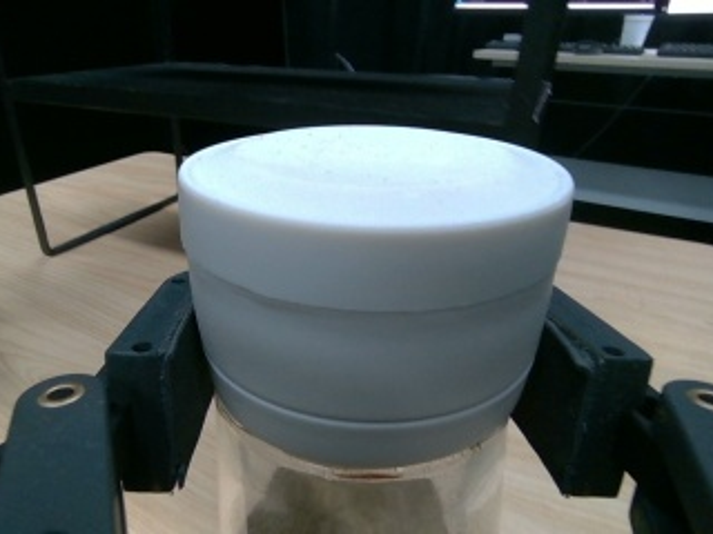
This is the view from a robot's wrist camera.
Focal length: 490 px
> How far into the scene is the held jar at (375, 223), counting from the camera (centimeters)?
5.5 cm
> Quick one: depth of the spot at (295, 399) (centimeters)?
6.8 cm
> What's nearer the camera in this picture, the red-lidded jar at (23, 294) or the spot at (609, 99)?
No red-lidded jar in view
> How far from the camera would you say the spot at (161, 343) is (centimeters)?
7.1 cm
